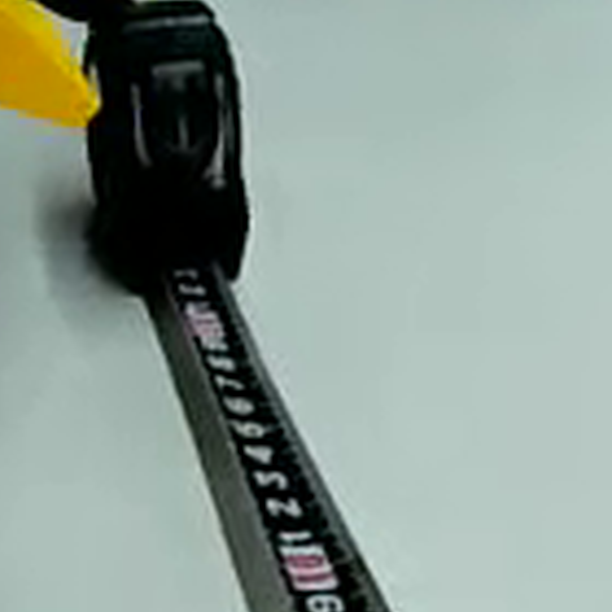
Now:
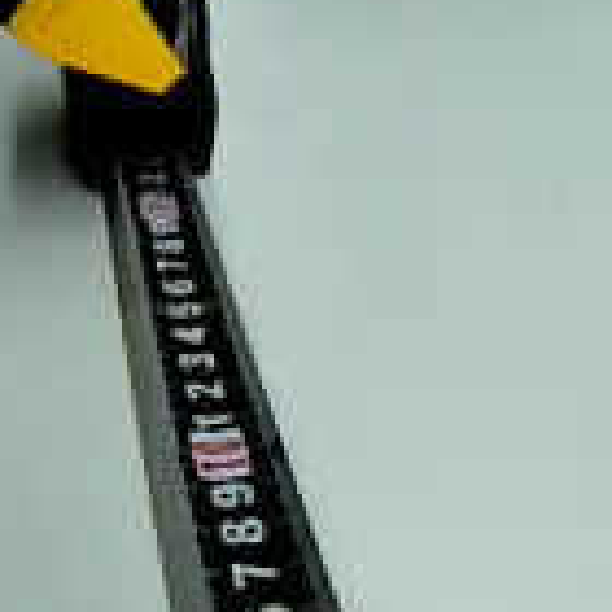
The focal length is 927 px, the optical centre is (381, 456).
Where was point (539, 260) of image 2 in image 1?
[543, 356]
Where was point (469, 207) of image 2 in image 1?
[476, 304]
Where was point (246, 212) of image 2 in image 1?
[272, 305]
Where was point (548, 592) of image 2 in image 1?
out of view
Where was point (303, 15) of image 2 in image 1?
[299, 97]
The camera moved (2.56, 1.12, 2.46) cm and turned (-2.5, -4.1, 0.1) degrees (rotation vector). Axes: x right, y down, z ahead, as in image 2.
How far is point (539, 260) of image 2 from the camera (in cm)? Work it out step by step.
Match in image 1: (543, 356)
Lens distortion: small
With the camera's turn undone = (543, 356) rotated by (2.5, 4.1, -0.1) degrees = (613, 313)
Parallax in x = 613 − 539 = 74 px
Pixels from centre = 613 − 381 = 232 px
Depth = (focal length × move right − pixels from centre × move ahead) / parallax = (927 × 2.56 − 232 × 2.46) / 74 = (2373.12 − 570.72) / 74 = 1802.4 / 74 = 24.4 cm
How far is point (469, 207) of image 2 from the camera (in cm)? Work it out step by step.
Match in image 1: (476, 304)
Lens distortion: too large to triangulate
Estimated depth ≈ 26.5 cm
